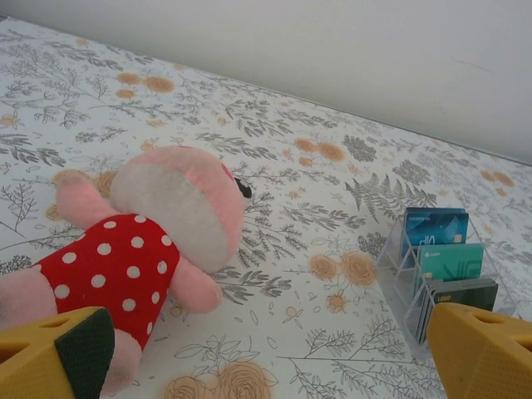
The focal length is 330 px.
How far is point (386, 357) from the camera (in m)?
0.29
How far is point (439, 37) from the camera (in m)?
0.54
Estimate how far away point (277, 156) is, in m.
0.43
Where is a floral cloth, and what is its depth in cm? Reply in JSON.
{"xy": [303, 326], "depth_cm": 28.4}
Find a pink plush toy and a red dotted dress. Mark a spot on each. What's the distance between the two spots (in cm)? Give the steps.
Pink plush toy: at (170, 229), depth ~ 23.0 cm
Red dotted dress: at (119, 266), depth ~ 20.3 cm
Gap across the image ~ 3.2 cm
Depth gap = 23.0 - 20.3 = 2.7 cm
Straight-line distance = sqrt(gap across the image**2 + depth gap**2) = sqrt(3.2**2 + 2.7**2) = 4.2 cm
